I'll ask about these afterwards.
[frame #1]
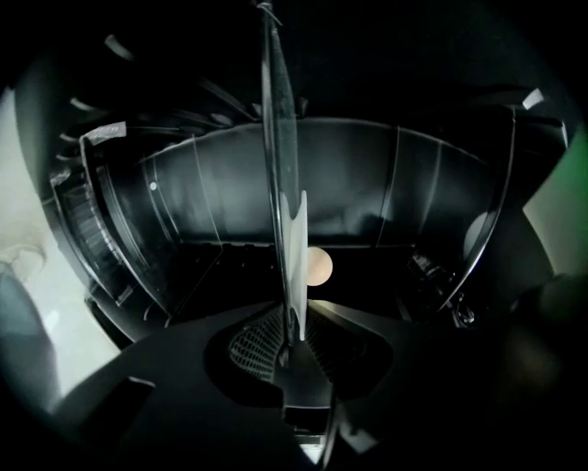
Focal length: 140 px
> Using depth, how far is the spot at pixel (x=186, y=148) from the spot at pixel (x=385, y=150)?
About 43.0 centimetres apart.
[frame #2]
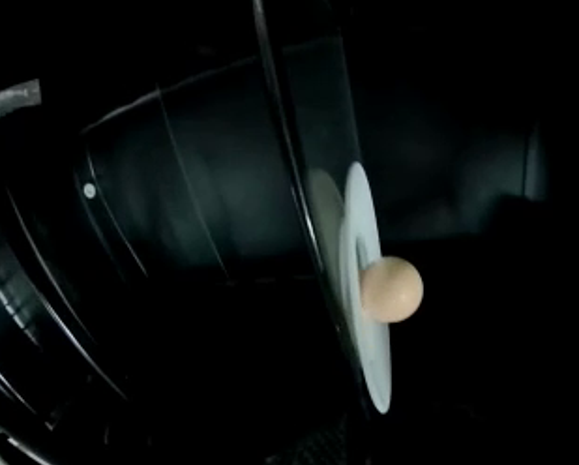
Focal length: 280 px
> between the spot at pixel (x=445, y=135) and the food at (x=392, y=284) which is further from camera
The spot at pixel (x=445, y=135) is further away.
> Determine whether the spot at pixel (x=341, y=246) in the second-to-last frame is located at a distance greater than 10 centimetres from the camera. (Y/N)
Y
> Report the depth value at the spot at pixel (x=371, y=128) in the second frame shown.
Estimated at 29.8 centimetres.
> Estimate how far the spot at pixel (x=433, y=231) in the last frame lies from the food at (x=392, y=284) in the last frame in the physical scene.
That's roughly 24.8 centimetres.
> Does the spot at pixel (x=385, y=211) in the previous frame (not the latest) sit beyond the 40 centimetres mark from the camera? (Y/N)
N
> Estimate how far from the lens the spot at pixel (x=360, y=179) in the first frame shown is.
26.1 centimetres, roughly.
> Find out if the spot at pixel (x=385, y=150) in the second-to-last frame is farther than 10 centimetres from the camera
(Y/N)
Y
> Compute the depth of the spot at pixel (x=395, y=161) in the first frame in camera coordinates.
Around 22.9 centimetres.
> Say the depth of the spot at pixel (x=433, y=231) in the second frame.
I'd estimate 32.8 centimetres.
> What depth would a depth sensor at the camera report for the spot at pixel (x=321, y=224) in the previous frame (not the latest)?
Approximately 32.4 centimetres.
